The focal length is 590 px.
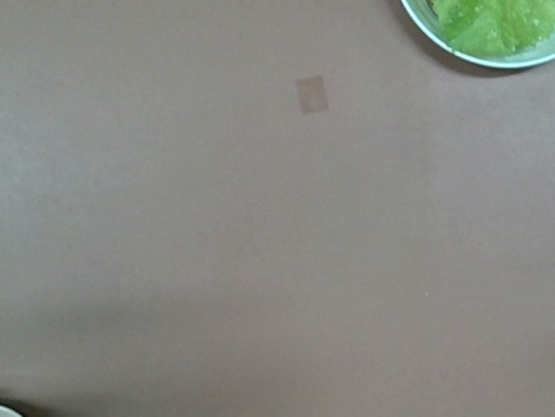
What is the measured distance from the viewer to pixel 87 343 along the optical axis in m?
0.544

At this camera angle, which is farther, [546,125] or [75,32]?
[75,32]

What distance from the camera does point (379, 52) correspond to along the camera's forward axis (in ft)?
1.681

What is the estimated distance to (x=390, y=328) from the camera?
515 millimetres

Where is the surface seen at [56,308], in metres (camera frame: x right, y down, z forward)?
(-0.197, 0.091, 0.546)

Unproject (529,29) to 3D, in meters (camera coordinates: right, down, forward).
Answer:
(0.205, -0.146, 0.468)

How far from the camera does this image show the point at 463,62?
0.505 m

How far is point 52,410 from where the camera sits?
54.9 cm

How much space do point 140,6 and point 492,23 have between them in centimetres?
29.8

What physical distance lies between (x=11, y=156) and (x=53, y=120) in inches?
1.97

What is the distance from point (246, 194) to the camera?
1.725 ft

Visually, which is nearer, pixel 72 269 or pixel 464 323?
pixel 464 323

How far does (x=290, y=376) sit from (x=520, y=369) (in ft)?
0.687

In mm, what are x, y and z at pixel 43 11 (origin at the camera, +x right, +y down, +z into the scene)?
(-200, -169, 542)

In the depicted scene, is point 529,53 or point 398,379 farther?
point 398,379

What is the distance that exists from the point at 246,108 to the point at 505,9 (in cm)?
23.1

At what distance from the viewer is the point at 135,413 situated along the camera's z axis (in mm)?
541

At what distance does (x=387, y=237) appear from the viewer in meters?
0.514

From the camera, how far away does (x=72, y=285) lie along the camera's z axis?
54.4cm

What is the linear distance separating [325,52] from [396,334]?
25.6cm

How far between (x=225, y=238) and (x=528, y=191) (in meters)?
0.272
